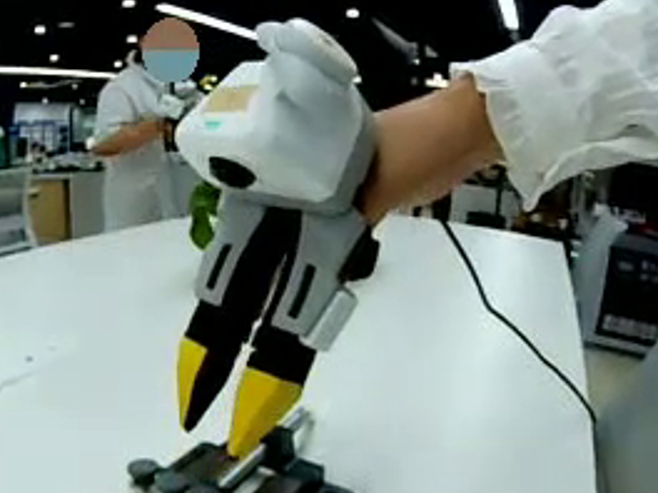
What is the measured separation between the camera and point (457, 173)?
0.275m

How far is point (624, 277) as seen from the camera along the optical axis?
2639 mm

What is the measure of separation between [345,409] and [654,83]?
39.4 cm

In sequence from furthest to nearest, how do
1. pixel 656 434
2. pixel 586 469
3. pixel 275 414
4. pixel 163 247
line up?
pixel 163 247 > pixel 586 469 > pixel 656 434 > pixel 275 414

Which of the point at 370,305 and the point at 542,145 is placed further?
the point at 370,305

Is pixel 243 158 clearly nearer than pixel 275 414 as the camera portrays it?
Yes

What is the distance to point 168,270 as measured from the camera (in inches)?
39.56

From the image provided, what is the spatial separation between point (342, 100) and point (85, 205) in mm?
5012

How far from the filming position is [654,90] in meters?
0.229

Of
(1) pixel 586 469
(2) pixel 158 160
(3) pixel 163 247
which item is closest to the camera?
(1) pixel 586 469

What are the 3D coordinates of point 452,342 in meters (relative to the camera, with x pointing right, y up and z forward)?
(0.175, -0.129, 0.719)

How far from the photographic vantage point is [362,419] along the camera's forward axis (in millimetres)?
475

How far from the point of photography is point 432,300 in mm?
924

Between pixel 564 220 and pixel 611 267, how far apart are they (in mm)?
1767

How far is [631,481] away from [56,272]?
3.316ft

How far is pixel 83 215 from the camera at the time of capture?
184.03 inches

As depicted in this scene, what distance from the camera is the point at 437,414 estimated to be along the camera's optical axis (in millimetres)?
498

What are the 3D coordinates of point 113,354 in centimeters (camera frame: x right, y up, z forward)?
(-25.5, -12.3, 57.8)

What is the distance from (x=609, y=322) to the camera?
106.39 inches

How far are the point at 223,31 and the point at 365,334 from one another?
5910 millimetres

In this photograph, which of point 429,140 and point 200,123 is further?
point 429,140

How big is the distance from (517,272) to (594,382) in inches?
57.55

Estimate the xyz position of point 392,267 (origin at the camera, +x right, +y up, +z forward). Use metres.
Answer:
(0.141, -0.044, 1.168)
